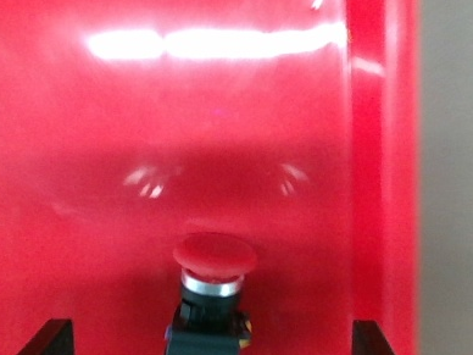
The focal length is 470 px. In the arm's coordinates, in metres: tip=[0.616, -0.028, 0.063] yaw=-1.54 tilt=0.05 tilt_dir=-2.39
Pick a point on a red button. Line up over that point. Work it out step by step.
Red button: pixel (209, 323)
Spot straight below the gripper: (217, 285)
Gap right in the image ≈ -0.005 m
Gap up in the image ≈ -0.020 m
Image right, in the arm's axes = (cos(yaw), sin(yaw)) = (cos(-1.54), sin(-1.54)) = (0.031, -1.000)
Image up, in the arm's axes = (-sin(yaw), cos(yaw)) = (1.000, 0.031)
Move = gap right · image right + gap up · image up = -0.005 · (0.031, -1.000) + (-0.020) · (1.000, 0.031) = (-0.020, 0.004) m
Target = tip + move = (0.616, -0.028) + (-0.020, 0.004) = (0.596, -0.024) m
Length of the move = √((-0.020)² + 0.004²) = 0.02040 m
Lined up already (within 0.02 m)? 0.02040 ≥ 0.02, so no
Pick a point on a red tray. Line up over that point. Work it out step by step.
Red tray: pixel (94, 159)
Spot straight below the gripper: (217, 285)
Gap right in the image ≈ -0.058 m
Gap up in the image ≈ 0.052 m
Image right, in the arm's axes = (cos(yaw), sin(yaw)) = (cos(-1.54), sin(-1.54)) = (0.031, -1.000)
Image up, in the arm's axes = (-sin(yaw), cos(yaw)) = (1.000, 0.031)
Move = gap right · image right + gap up · image up = -0.058 · (0.031, -1.000) + 0.052 · (1.000, 0.031) = (0.050, 0.060) m
Target = tip + move = (0.616, -0.028) + (0.050, 0.060) = (0.666, 0.032) m
Length of the move = √(0.050² + 0.060²) = 0.078 m
Lined up already (within 0.02 m)? 0.078 ≥ 0.02, so no
